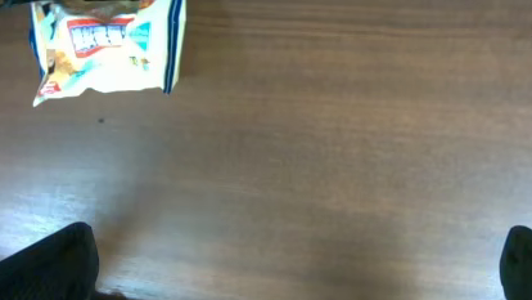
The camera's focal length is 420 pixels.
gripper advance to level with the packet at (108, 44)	36 centimeters
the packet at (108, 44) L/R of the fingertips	left
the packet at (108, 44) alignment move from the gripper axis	21 centimeters to the left / 7 centimeters down
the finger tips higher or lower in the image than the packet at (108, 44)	lower
